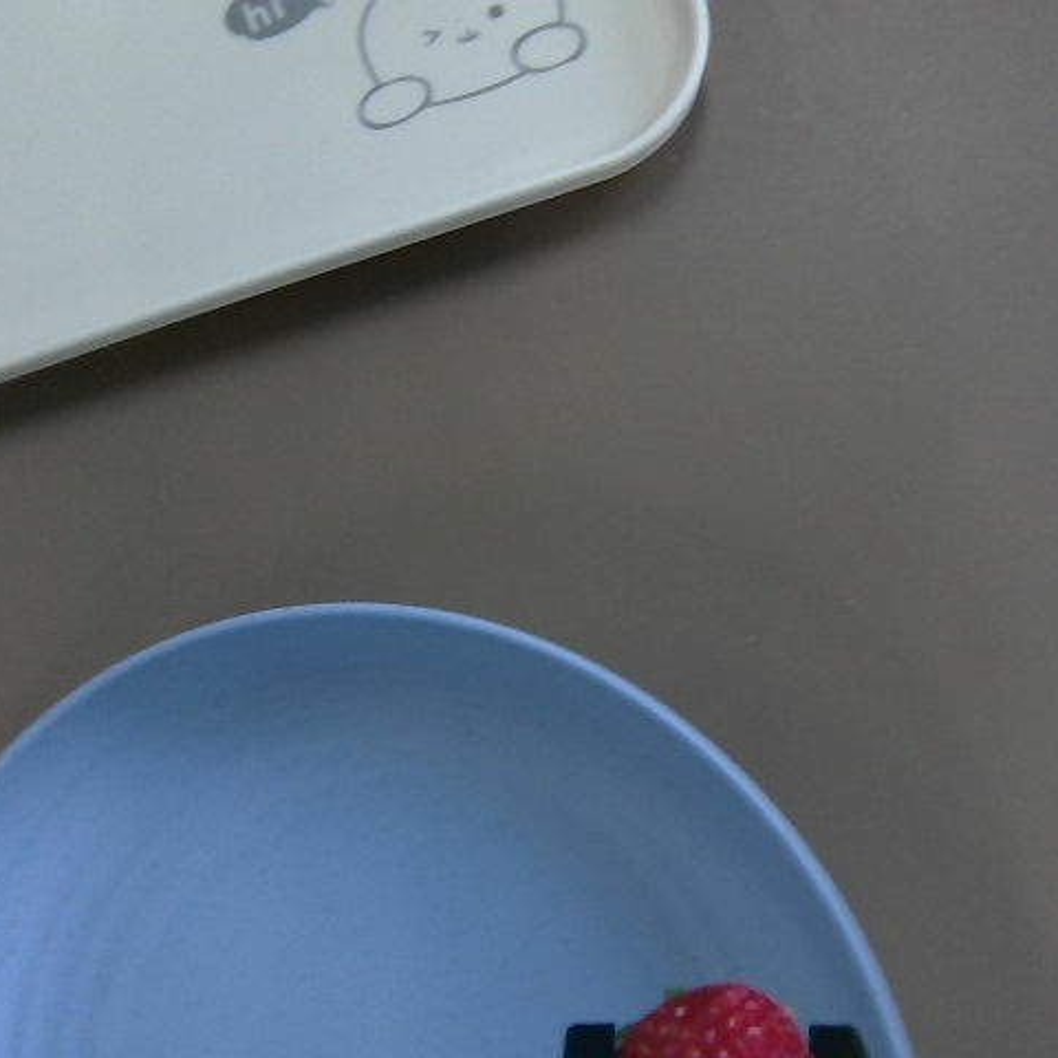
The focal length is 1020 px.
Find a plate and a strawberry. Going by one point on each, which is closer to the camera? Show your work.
Plate: pixel (344, 832), depth ≈ 23.2 cm
Strawberry: pixel (717, 1019), depth ≈ 13.5 cm
Comparison: 13.5 < 23.2
Closer to the camera: strawberry
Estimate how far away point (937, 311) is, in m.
0.23
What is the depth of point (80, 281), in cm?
26.5
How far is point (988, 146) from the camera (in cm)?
23.5
